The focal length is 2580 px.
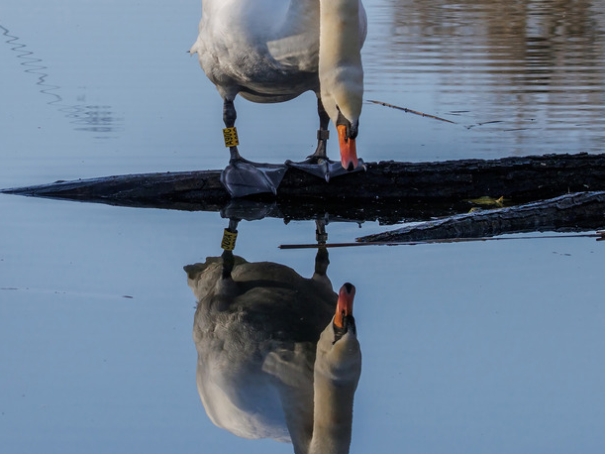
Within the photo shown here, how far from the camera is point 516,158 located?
36.0 feet

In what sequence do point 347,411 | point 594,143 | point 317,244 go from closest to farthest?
point 347,411 < point 317,244 < point 594,143

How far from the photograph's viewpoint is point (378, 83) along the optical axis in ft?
47.8

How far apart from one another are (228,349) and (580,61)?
7.86 metres

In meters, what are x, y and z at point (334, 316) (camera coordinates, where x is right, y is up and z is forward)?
(0.10, -0.29, 8.50)

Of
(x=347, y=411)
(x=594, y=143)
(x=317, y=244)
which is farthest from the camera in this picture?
(x=594, y=143)

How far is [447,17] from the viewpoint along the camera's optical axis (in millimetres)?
17619

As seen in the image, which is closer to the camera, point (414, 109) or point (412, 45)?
point (414, 109)

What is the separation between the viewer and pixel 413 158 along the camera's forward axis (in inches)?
484

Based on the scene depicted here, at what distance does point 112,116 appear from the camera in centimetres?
1347

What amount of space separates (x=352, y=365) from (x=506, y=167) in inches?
130

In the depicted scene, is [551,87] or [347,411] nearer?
[347,411]

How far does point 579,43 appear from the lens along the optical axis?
1635 centimetres

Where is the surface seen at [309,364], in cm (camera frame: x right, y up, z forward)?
(2, -41, 773)

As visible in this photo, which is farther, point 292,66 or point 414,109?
point 414,109

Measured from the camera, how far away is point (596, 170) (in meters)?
10.8

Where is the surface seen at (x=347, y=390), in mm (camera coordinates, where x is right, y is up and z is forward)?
(127, -466, 7403)

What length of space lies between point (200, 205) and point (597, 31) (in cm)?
631

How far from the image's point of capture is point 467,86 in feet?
47.4

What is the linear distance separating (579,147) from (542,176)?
159 centimetres

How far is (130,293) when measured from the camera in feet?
29.4

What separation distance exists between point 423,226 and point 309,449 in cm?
297

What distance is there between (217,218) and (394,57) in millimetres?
4912
